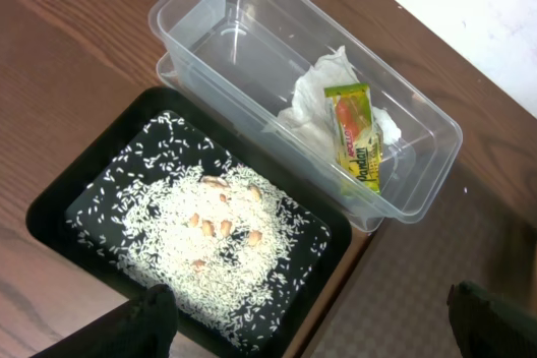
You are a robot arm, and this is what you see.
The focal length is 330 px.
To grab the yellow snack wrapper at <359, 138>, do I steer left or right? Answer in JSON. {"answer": "right"}
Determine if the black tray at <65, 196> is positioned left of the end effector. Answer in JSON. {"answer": true}
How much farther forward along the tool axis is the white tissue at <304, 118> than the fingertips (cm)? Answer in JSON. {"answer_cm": 32.7}
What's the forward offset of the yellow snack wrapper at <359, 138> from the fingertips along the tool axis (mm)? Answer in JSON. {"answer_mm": 308}
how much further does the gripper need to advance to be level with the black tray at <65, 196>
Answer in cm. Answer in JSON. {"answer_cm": 21.7}
